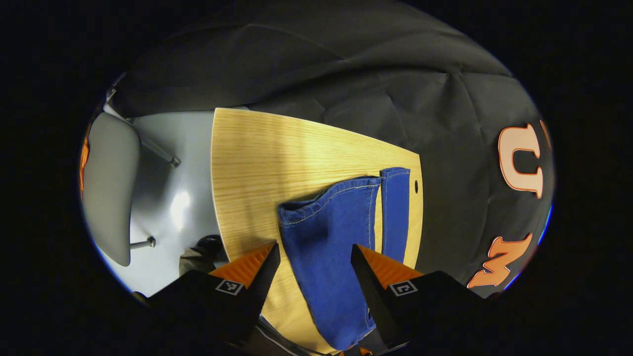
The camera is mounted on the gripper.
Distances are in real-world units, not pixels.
The distance of the spot at pixel (241, 207) from the spot at pixel (281, 252) is about 70 mm.
When the spot at pixel (406, 147) and the spot at pixel (281, 252) are compared by distance to the camera, the closer is the spot at pixel (281, 252).
The distance from the camera to the spot at pixel (241, 207) is 133 mm.
